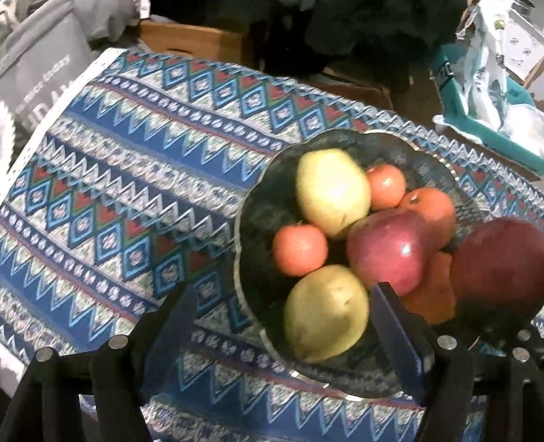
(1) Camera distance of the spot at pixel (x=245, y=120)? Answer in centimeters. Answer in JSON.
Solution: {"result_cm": 29}
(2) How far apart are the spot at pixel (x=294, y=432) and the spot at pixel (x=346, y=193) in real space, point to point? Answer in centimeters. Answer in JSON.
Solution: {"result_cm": 20}
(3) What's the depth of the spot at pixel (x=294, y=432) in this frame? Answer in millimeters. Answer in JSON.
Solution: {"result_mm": 181}
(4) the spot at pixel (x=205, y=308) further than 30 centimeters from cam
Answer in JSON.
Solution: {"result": false}
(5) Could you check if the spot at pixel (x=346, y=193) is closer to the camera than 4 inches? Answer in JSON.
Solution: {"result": false}
